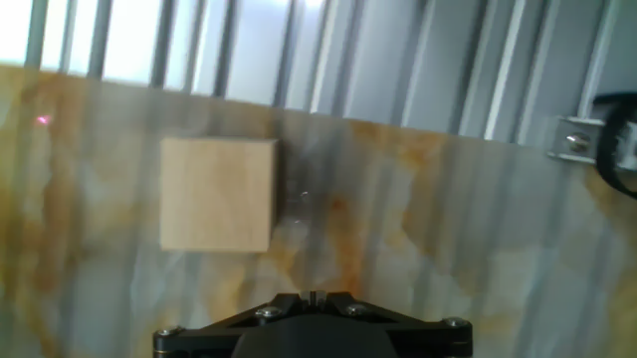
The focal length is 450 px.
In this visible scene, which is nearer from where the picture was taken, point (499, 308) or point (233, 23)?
point (233, 23)

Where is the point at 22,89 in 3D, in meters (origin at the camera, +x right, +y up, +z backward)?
(-0.189, 0.054, -0.285)

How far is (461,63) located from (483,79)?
0.018 meters

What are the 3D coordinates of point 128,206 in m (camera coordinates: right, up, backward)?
(-0.125, -0.020, -0.293)

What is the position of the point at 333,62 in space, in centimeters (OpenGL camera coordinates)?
(0.8, 7.3, -28.9)

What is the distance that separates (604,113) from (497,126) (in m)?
0.070

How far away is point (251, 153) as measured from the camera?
22.6cm

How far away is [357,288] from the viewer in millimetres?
302

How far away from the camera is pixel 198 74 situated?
0.288 meters

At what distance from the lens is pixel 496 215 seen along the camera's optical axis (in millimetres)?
300

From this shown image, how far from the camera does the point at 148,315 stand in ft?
0.985

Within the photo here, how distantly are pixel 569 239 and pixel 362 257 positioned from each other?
0.139 meters

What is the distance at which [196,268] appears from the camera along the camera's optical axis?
11.74 inches

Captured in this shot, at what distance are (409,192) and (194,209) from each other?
0.141 meters

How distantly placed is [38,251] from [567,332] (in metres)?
0.359

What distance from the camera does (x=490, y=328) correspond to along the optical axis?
12.12 inches

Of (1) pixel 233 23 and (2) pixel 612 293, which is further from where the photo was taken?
(2) pixel 612 293

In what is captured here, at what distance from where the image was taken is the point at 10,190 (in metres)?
0.291

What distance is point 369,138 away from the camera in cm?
29.4

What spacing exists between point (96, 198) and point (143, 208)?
0.101ft
